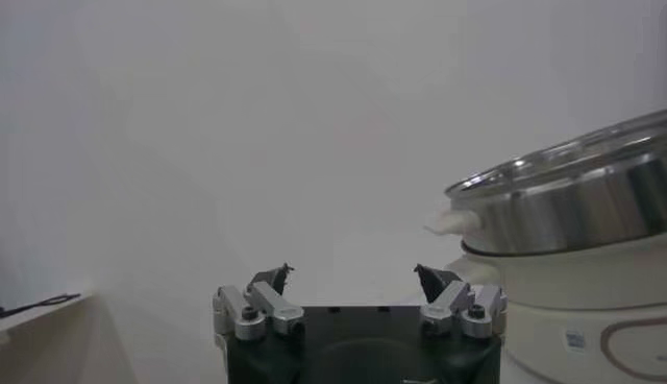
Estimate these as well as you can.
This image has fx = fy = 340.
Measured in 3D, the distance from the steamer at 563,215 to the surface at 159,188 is 65.0 centimetres.
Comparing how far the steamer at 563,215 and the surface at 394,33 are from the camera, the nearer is the steamer at 563,215.
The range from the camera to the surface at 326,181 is 70.1 centimetres.
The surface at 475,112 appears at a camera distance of 73.9 centimetres.
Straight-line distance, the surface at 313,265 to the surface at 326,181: 17.5 centimetres.
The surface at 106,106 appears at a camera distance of 64.2 centimetres.
